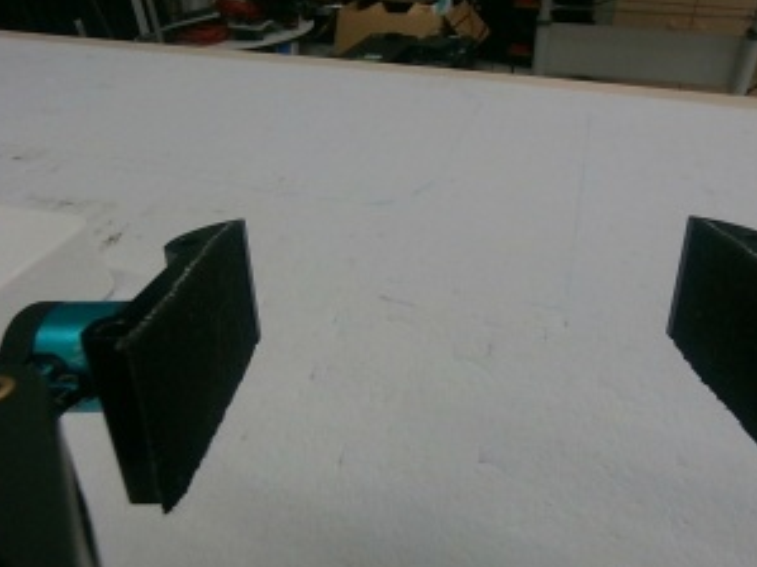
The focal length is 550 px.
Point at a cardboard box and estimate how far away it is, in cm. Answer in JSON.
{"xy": [388, 16], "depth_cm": 238.4}
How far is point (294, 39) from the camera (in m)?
3.05
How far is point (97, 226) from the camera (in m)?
0.25
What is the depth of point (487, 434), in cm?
15.6
